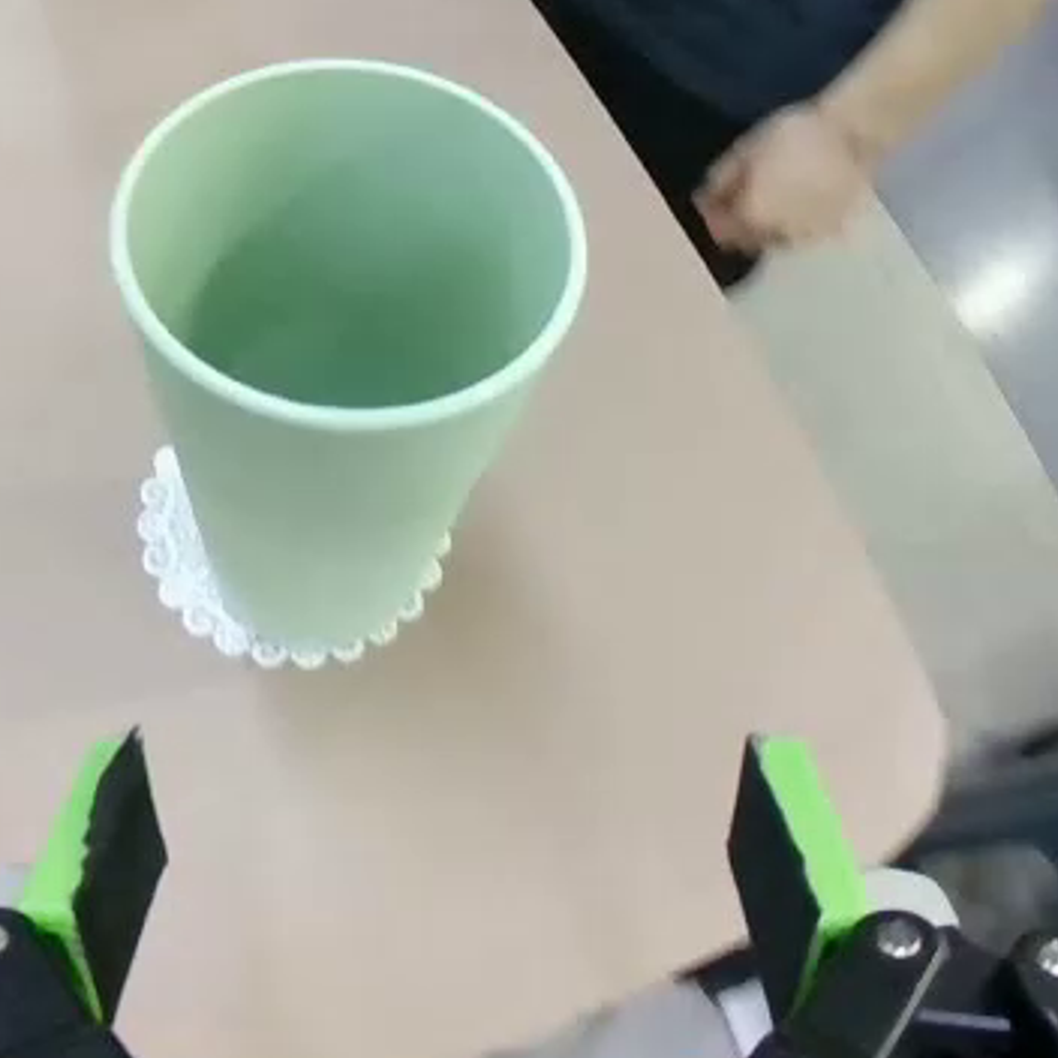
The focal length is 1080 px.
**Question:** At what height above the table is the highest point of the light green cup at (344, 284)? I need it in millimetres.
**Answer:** 167 millimetres

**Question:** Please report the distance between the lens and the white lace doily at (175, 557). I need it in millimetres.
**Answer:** 331 millimetres

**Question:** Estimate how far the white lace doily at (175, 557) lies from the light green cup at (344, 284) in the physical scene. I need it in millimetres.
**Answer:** 111 millimetres

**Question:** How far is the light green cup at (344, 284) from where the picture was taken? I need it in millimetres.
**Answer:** 270 millimetres

